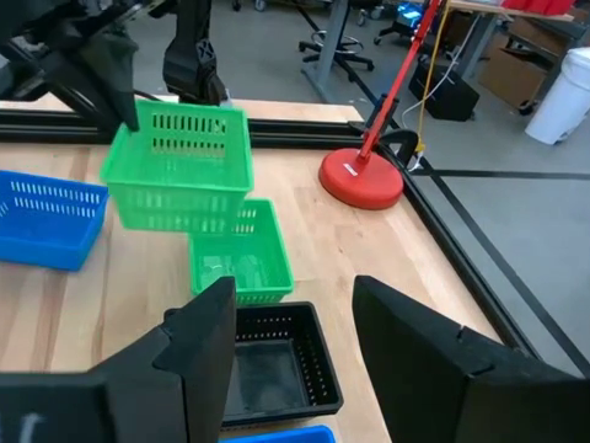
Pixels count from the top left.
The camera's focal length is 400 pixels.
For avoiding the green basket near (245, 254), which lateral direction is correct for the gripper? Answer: Right
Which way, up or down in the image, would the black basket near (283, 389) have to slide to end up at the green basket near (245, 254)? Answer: Up
